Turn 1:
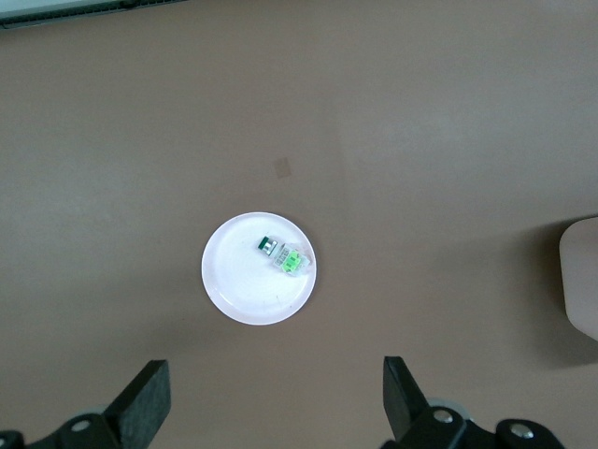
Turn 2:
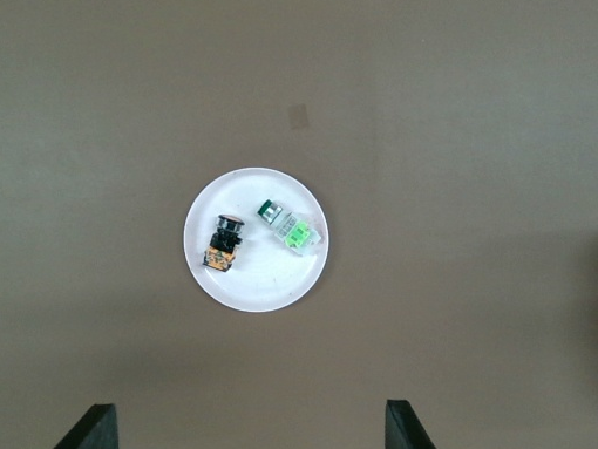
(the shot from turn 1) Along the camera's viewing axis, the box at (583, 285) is 0.538 m out.
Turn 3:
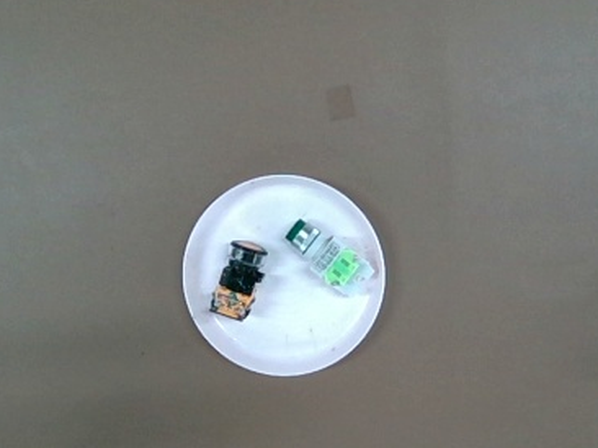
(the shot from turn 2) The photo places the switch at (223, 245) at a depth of 0.566 m.
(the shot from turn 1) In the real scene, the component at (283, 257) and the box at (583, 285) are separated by 0.455 m, point to point.
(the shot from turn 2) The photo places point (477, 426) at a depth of 0.602 m.
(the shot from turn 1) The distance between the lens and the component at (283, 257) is 0.574 m.
